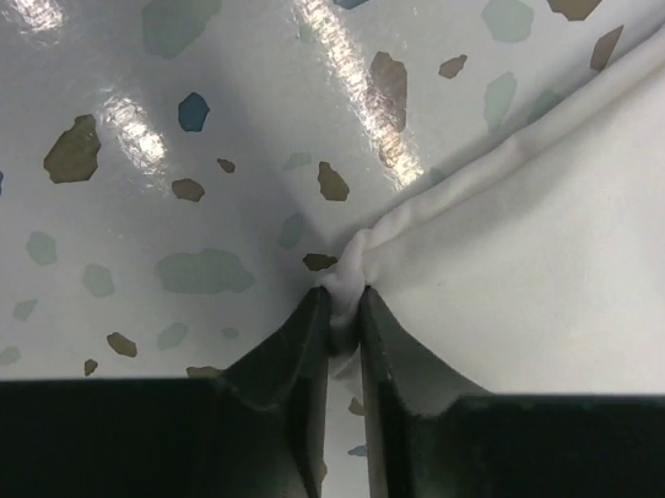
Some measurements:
(1) Locate a white t-shirt and estimate the distance from the camera (inches).
Solution: (560, 222), 5.7 inches
(2) Distance between the spot at pixel (628, 217) and the spot at pixel (589, 6) please
Solution: 2.6 inches
(3) So how far away from us is the spot at pixel (541, 377) in this picture?
Solution: 7.0 inches
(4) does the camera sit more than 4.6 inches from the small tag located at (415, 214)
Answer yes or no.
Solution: I can't see the small tag here.
